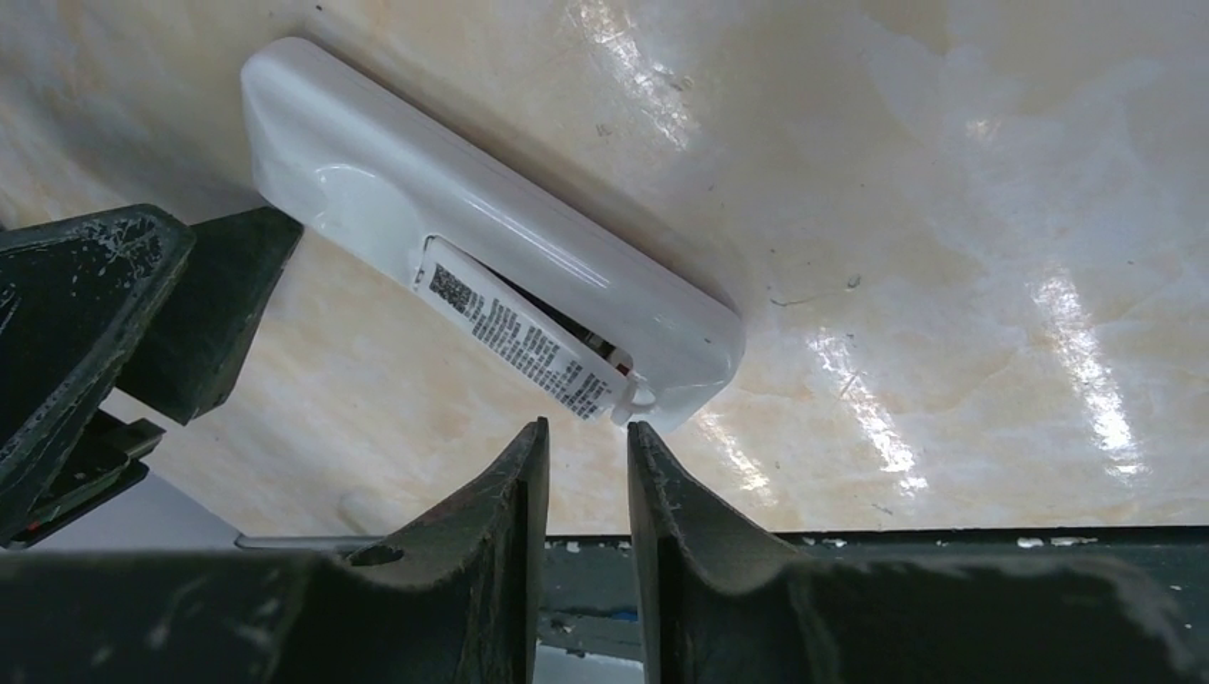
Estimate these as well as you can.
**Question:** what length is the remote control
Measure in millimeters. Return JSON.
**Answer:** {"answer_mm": 128}

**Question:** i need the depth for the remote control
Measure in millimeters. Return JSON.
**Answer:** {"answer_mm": 142}

